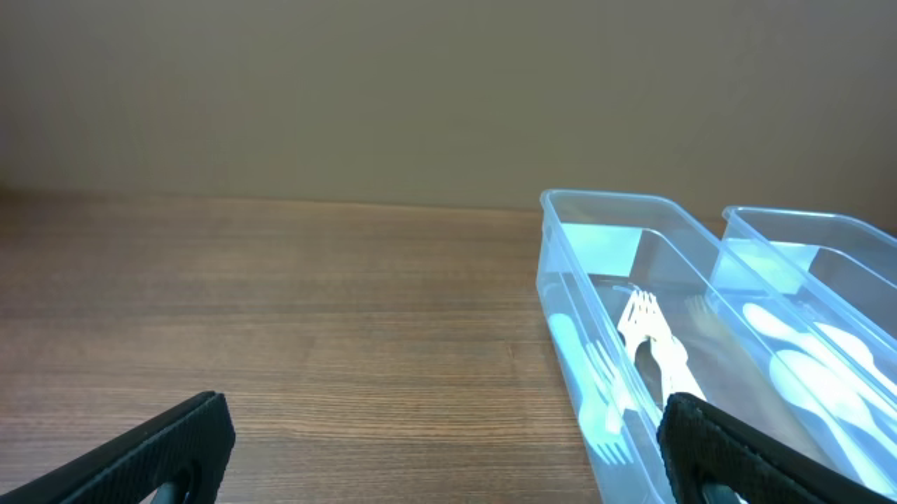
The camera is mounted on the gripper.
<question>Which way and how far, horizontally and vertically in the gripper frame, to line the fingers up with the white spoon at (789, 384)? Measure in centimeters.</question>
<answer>27.4 centimetres to the right, 18.2 centimetres down</answer>
